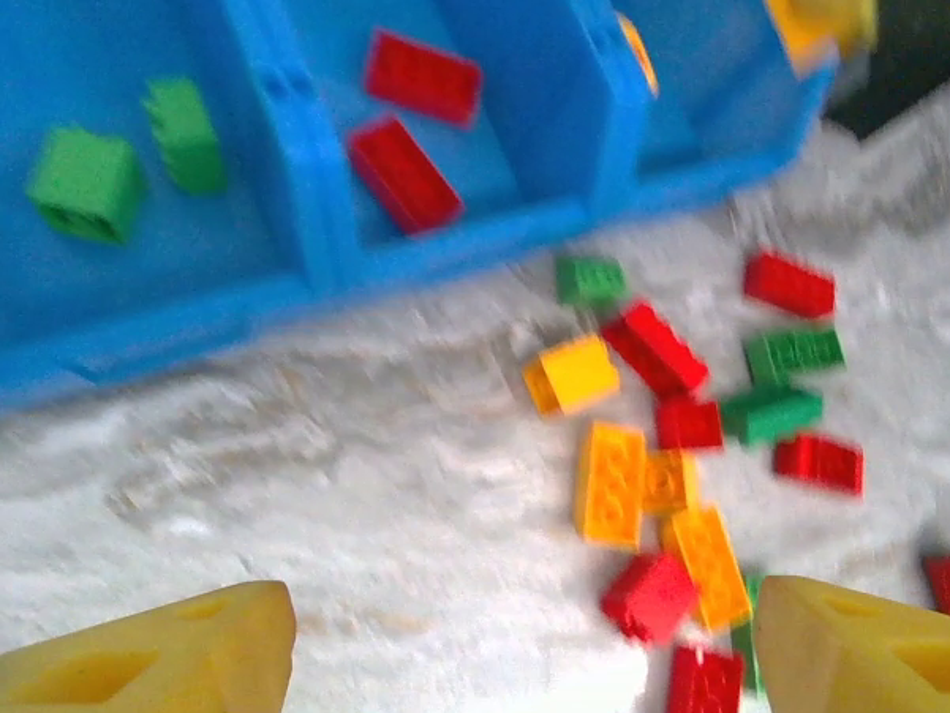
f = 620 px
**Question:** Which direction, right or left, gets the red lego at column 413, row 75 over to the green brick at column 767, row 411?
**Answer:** right

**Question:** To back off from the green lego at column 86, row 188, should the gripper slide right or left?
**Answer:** right

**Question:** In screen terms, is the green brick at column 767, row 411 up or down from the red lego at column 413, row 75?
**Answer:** down

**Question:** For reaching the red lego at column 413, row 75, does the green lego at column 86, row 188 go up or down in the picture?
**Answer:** up

